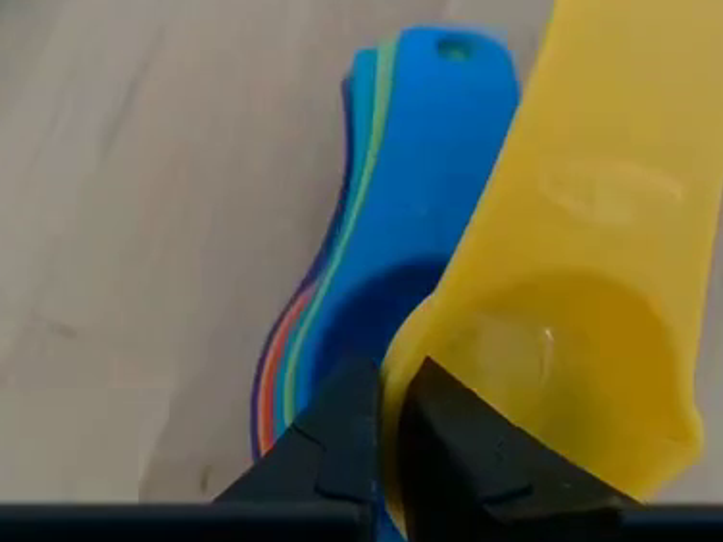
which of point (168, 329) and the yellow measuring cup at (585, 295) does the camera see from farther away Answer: Point (168, 329) is further away.
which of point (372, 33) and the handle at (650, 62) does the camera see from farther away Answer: Point (372, 33) is further away.
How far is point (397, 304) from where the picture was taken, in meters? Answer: About 0.137 m from the camera.
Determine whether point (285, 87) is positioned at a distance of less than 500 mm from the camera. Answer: Yep
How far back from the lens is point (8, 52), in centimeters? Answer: It's 20.1 cm away.
